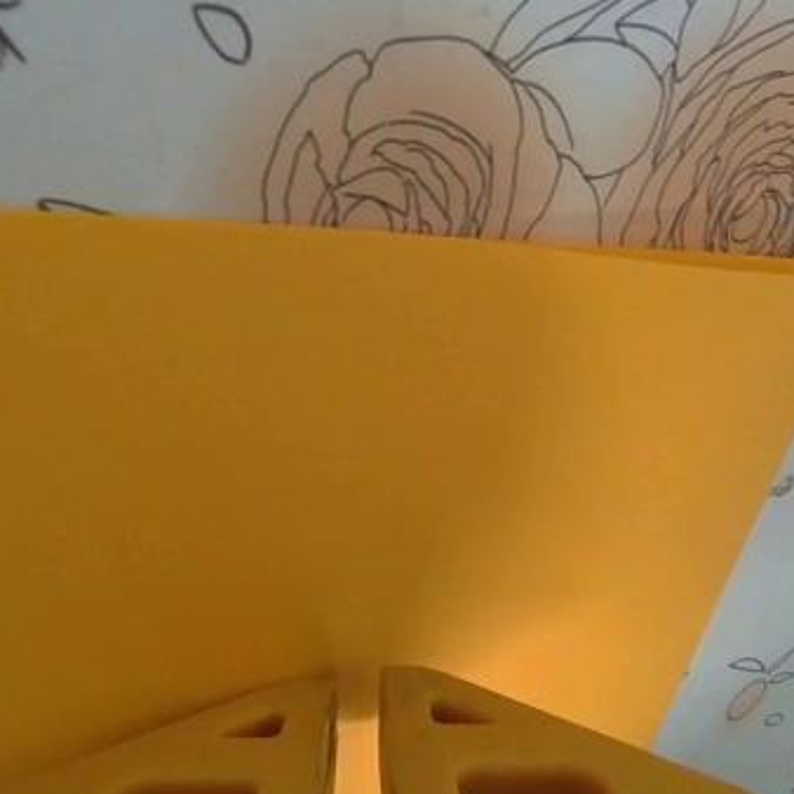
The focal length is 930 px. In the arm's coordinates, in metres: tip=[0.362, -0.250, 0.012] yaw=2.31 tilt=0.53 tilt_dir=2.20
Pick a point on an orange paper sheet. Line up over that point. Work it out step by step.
Orange paper sheet: at (198, 463)
Going straight down, the gripper lands at: (347, 703)
Gap right in the image ≈ -0.013 m
Gap up in the image ≈ 0.035 m
Image right, in the arm's axes = (cos(yaw), sin(yaw)) = (cos(2.31), sin(2.31)) = (-0.674, 0.739)
Image up, in the arm's axes = (-sin(yaw), cos(yaw)) = (-0.739, -0.674)
Move = gap right * image right + gap up * image up = -0.013 * (-0.674, 0.739) + 0.035 * (-0.739, -0.674) = (-0.017, -0.033) m
Target = tip + move = (0.362, -0.250) + (-0.017, -0.033) = (0.345, -0.283) m
Length of the move = sqrt((-0.017)^2 + (-0.033)^2) = 0.037 m
Lined up before moving (within 0.02 m)? 0.037 >= 0.02, so no
